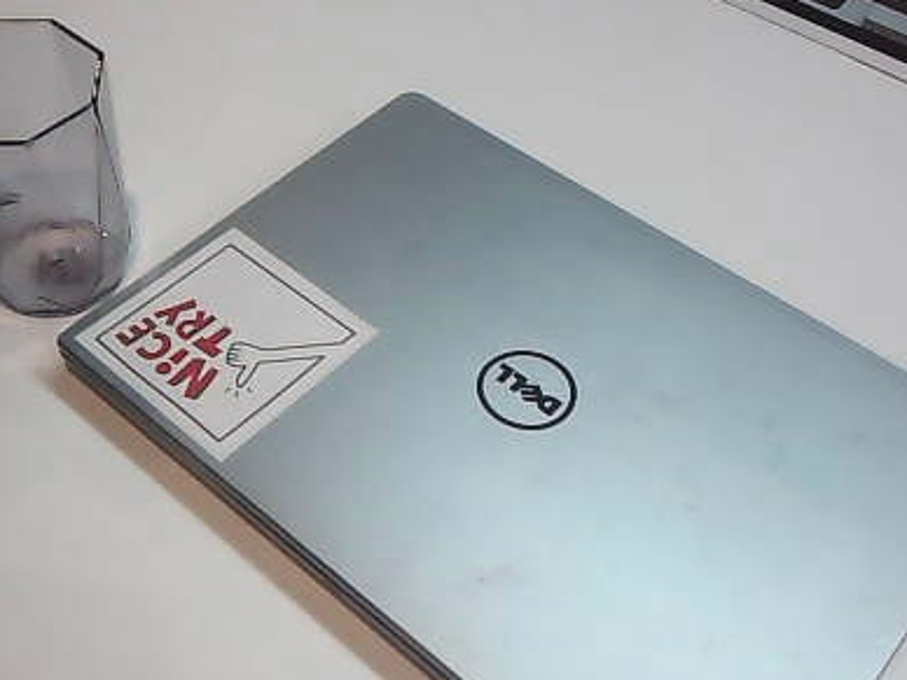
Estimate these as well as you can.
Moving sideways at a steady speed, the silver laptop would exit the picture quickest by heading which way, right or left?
Right
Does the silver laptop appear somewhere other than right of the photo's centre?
No
